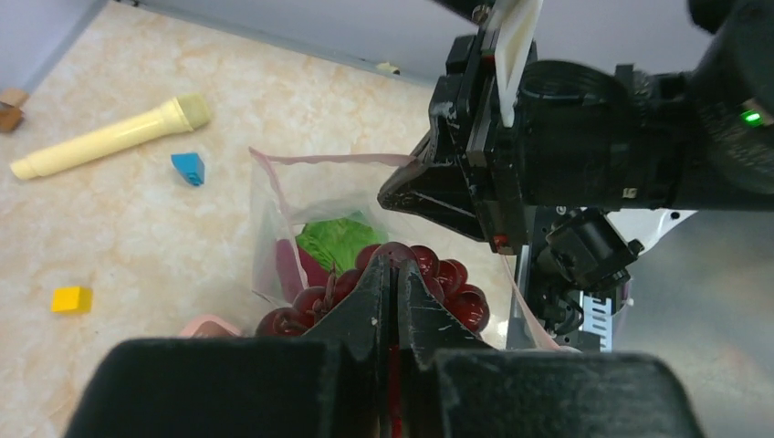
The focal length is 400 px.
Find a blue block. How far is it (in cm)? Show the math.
Pixel: (189, 167)
Edges: (181, 153), (201, 184)
Size in pixels = sqrt((201 - 181)^2 + (184 - 153)^2) = 37 px
Physical size: about 4.4 cm
Distance = focal length * physical size / size in pixels = 400 * 4.4 / 37 = 47.6 cm
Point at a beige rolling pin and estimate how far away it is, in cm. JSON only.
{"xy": [99, 137], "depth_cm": 49.2}
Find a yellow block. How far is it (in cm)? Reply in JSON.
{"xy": [70, 299], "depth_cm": 41.9}
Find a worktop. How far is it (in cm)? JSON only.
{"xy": [137, 228], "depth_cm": 48.3}
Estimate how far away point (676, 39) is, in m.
0.53
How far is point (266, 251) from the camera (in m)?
0.48
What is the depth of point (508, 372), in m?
0.03
